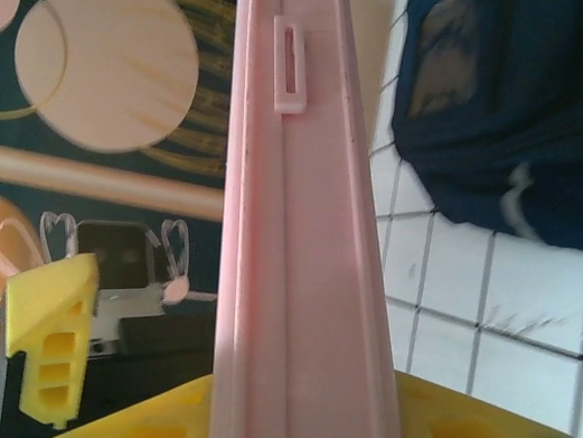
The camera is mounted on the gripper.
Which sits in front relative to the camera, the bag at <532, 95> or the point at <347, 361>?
The point at <347, 361>
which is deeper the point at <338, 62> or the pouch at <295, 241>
The point at <338, 62>
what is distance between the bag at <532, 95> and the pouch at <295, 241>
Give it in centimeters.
18.9 centimeters
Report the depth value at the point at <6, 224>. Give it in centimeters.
60.9 centimeters
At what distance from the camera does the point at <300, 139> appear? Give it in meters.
0.082 meters
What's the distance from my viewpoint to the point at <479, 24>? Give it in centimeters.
26.0 centimeters
